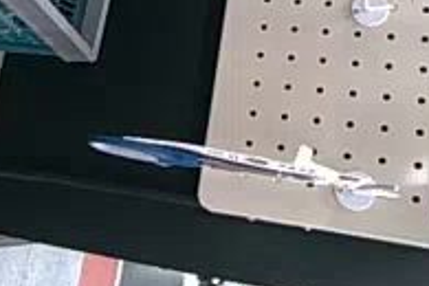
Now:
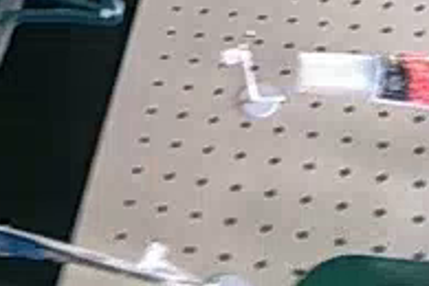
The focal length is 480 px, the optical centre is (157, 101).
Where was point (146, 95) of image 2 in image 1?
[257, 12]
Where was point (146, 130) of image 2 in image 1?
[261, 46]
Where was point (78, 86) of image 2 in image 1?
[183, 8]
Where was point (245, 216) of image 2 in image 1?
[364, 118]
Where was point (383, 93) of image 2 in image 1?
out of view
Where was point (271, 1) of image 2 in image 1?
out of view
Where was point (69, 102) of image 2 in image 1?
[177, 23]
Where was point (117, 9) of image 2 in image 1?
out of view
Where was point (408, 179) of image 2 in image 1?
out of view
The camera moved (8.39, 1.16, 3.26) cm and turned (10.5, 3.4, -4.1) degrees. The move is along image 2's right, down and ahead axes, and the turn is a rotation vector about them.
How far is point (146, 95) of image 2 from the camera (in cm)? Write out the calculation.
In image 1: (257, 12)
Lens distortion: small
Without the rotation = (257, 12) rotated by (-10.5, -3.4, 4.1) degrees = (229, 108)
Shift in x = 229 - 146 = 83 px
Pixels from centre = 229 - 157 = 72 px
Depth = (focal length · move right - pixels from centre · move ahead) / shift = (480 · 8.39 - 72 · 3.26) / 83 = (4027.2 - 234.72) / 83 = 3792.48 / 83 = 45.7 cm
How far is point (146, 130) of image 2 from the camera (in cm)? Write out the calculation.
In image 1: (261, 46)
Lens distortion: small
Without the rotation = (261, 46) rotated by (-10.5, -3.4, 4.1) degrees = (232, 141)
Shift in x = 232 - 146 = 86 px
Pixels from centre = 232 - 157 = 75 px
Depth = (focal length · move right - pixels from centre · move ahead) / shift = (480 · 8.39 - 75 · 3.26) / 86 = (4027.2 - 244.5) / 86 = 3782.7 / 86 = 44.0 cm
